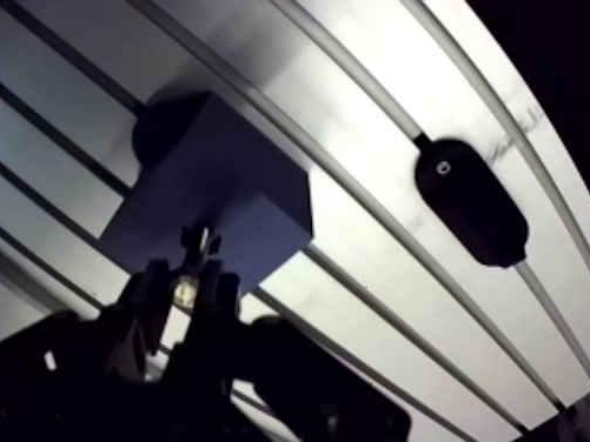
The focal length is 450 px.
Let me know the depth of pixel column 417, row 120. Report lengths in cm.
25.0
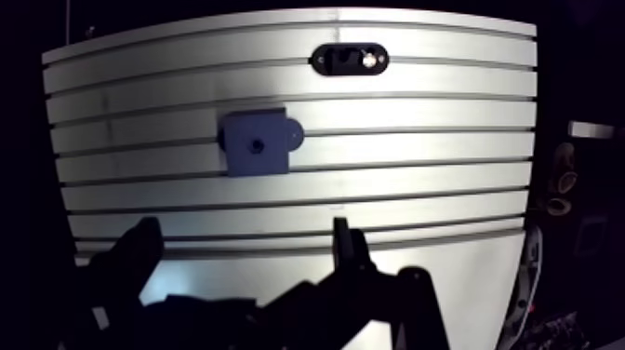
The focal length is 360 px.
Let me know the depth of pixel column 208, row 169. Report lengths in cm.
50.0
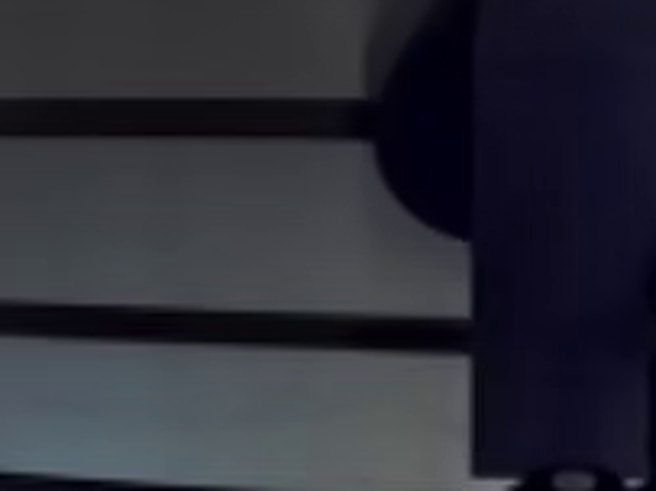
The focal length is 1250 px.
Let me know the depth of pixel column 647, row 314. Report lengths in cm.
18.5
